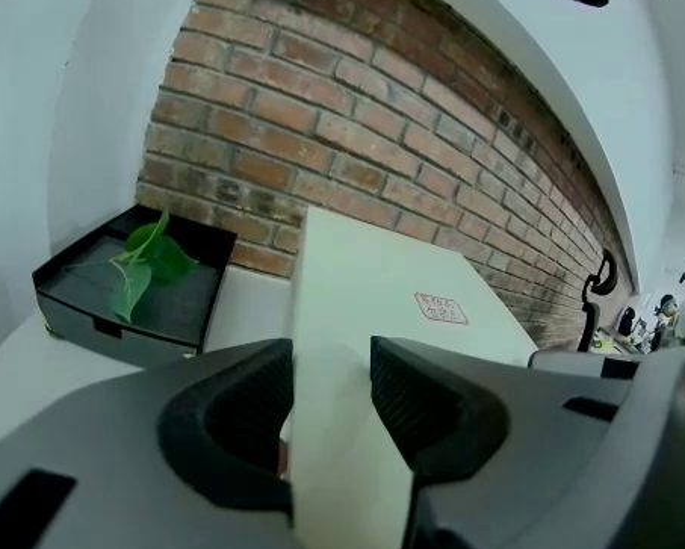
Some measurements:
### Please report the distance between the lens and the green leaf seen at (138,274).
The camera is 19.6 centimeters from the green leaf seen at (138,274).

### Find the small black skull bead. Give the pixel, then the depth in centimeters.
This photo doesn't show any small black skull bead.

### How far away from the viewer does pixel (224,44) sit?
24.4 centimeters or so.

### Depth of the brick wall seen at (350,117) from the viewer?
That's 36.9 centimeters.

